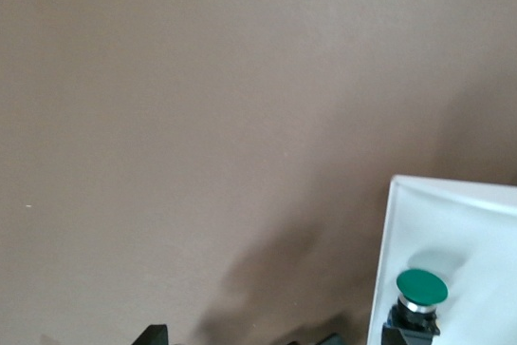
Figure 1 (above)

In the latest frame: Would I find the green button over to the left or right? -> Right.
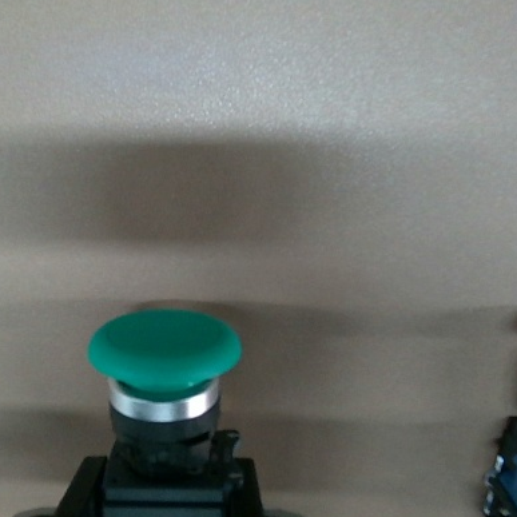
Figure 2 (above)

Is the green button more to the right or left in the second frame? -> Left.
